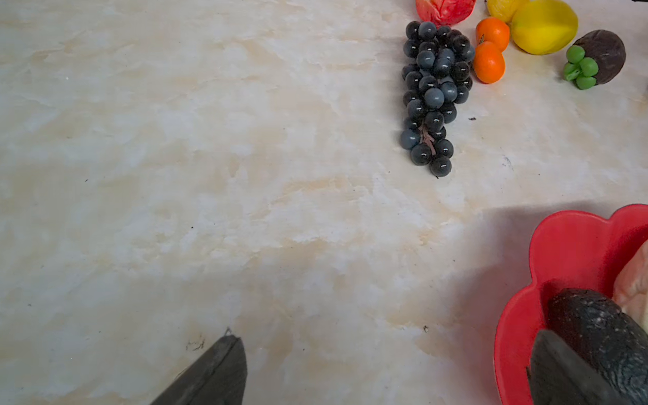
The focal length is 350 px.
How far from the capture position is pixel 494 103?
0.349m

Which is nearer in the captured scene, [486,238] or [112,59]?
[486,238]

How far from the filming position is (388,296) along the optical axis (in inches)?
9.67

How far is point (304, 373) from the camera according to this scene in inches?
8.81

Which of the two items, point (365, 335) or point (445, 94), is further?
point (445, 94)

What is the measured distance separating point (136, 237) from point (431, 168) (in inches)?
8.89

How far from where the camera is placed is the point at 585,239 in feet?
0.744

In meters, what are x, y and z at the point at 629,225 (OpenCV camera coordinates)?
(0.227, 0.017, 0.228)

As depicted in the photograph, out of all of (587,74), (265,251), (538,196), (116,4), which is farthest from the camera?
(116,4)

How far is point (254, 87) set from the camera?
1.118 ft

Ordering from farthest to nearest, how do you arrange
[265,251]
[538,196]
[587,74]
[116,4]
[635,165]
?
1. [116,4]
2. [587,74]
3. [635,165]
4. [538,196]
5. [265,251]

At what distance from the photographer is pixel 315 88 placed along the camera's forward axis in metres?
0.346

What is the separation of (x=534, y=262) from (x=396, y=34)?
0.304 meters

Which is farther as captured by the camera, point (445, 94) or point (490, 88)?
point (490, 88)

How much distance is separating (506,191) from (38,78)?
418 mm

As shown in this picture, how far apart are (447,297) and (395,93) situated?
200 millimetres

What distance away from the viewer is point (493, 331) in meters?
0.235

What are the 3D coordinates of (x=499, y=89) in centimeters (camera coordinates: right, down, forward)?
(20.2, -12.1, 36.2)

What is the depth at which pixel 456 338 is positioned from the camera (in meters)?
0.233

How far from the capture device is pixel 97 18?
0.378 metres

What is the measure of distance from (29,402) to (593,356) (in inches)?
11.80

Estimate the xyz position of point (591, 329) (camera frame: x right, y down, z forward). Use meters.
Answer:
(0.155, 0.069, 0.186)

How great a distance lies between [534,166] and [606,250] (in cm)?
10.2
